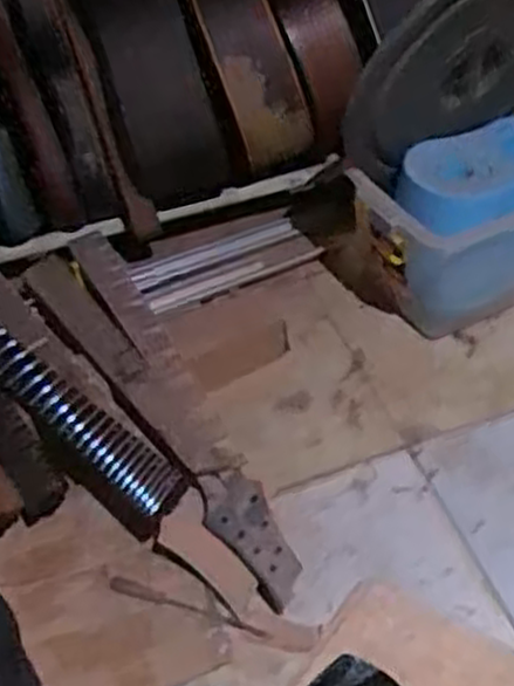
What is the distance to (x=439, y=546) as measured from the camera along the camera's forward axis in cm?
118.7

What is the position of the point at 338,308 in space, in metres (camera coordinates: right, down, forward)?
(0.132, -0.056, 1.459)

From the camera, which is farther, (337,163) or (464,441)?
(337,163)

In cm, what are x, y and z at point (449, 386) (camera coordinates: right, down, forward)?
(29.1, 6.6, 136.6)

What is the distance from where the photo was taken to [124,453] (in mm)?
1228

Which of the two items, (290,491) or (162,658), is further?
(290,491)

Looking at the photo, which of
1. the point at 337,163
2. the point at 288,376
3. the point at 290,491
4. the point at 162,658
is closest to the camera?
the point at 162,658

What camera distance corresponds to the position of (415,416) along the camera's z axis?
1.335 meters

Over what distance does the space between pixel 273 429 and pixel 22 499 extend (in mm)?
367

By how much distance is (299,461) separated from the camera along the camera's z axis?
1.307 meters

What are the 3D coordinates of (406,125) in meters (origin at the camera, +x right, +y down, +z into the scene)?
(0.229, -0.332, 1.373)

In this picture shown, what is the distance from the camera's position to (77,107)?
57.18 inches

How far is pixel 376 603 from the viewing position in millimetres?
709

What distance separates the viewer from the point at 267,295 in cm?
148.7

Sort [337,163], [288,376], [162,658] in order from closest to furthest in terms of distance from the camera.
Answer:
1. [162,658]
2. [288,376]
3. [337,163]

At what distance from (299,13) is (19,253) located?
0.591 m

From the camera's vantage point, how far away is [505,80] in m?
1.388

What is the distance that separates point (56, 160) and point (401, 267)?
2.025 feet

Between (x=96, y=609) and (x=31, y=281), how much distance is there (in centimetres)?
54.6

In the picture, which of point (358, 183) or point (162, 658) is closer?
point (162, 658)

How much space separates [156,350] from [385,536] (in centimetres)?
41.2

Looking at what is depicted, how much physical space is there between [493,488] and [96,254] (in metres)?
0.699

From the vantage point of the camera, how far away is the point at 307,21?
4.753ft
